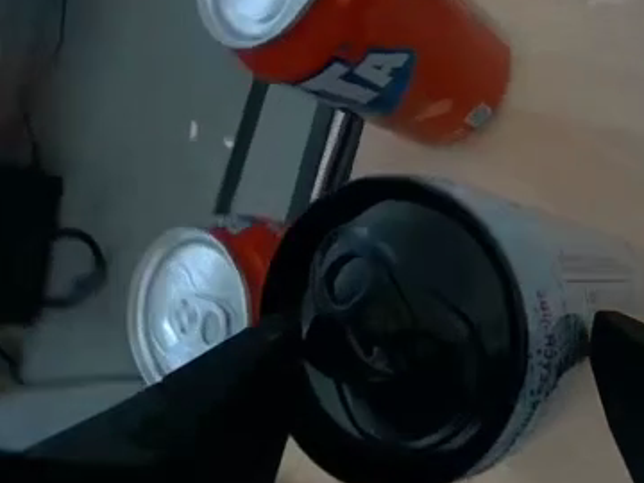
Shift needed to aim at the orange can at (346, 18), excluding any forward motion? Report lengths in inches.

left by 1.0 inches and up by 2.3 inches

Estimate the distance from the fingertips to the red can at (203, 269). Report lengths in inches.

around 3.8 inches

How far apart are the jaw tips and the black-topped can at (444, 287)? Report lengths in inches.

around 0.8 inches

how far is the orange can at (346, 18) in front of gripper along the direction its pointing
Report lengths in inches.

around 3.1 inches

